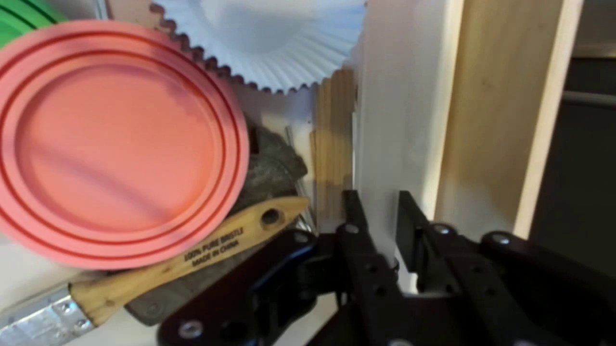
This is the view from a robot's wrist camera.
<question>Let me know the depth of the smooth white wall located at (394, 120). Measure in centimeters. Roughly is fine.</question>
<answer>Roughly 16 centimeters.</answer>
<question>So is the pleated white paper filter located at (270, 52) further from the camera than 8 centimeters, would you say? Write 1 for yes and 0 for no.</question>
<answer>1</answer>
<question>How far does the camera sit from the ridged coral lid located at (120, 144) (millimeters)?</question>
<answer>Roughly 138 millimeters.</answer>
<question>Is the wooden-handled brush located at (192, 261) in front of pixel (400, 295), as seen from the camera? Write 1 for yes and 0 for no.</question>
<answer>0</answer>
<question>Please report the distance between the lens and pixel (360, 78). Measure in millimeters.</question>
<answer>Roughly 154 millimeters.</answer>
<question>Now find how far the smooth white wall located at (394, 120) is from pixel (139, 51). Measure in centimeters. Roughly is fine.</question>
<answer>Roughly 10 centimeters.</answer>
